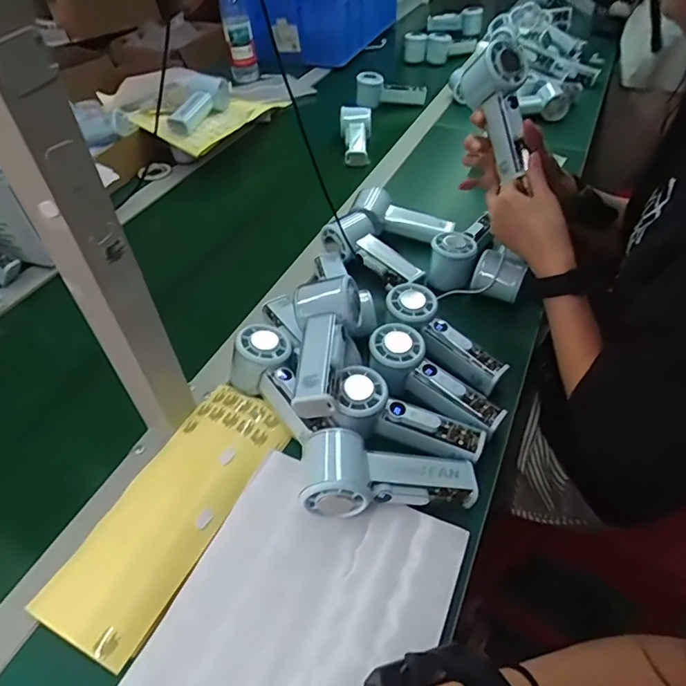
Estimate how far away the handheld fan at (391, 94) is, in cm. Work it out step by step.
Endpoints: (356, 90), (427, 90)
Physical span ≈ 15.0 cm
Span in pixels = 427 - 356 = 71 px
Focal length ≈ 490 px
Distance = focal length · physical span / span in pixels = 490 · 15.0 / 71 = 103.5 cm
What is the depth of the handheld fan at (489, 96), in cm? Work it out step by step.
Endpoints: (502, 37), (501, 182)
Physical span ≈ 17.0 cm
Span in pixels = √((502 - 501)² + (182 - 37)²) = 145 px
Distance = focal length · physical span / span in pixels = 490 · 17.0 / 145 = 57.4 cm
